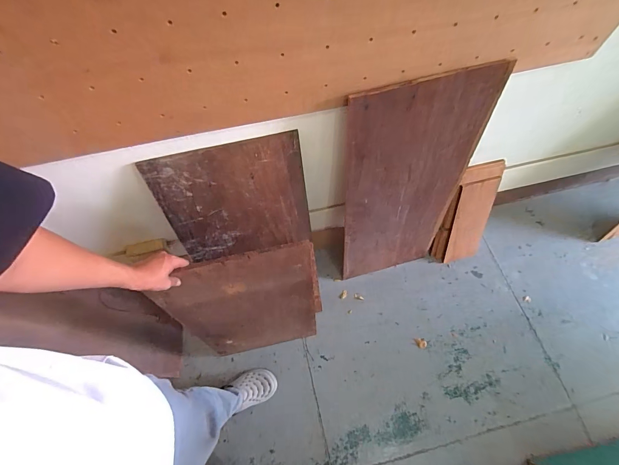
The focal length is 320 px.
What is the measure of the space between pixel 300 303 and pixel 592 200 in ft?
4.973

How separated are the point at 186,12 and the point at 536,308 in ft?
5.086

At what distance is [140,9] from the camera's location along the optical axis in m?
0.459

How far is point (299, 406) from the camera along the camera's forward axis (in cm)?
119.6

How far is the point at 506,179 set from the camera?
1.266 m

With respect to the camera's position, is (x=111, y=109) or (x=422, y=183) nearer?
(x=111, y=109)

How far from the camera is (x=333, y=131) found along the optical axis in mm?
753

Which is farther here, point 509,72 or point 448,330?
point 448,330

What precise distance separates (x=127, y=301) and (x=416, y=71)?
1132 mm

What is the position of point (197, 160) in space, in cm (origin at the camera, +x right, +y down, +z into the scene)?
(-26.9, -17.3, 75.9)

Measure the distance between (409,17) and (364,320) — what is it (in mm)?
1053

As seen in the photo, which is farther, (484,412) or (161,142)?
(484,412)

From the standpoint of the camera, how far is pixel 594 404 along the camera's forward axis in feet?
3.819

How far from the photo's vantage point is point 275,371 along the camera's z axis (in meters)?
1.232

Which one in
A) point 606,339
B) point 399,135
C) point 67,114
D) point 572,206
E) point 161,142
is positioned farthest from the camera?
point 572,206

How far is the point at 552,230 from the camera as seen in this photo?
1.470 metres

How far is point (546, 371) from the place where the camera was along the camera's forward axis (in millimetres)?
1216

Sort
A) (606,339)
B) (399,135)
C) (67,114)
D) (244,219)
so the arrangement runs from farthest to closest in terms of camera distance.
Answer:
(606,339), (244,219), (399,135), (67,114)

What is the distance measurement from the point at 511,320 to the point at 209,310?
1.193 metres

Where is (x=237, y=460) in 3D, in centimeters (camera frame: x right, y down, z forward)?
(-25.1, 80.2, 111.5)

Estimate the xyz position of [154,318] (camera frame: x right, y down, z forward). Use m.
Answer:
(-0.575, 0.318, 1.180)

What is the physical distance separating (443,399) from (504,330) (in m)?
0.380

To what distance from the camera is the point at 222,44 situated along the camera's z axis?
0.527 m
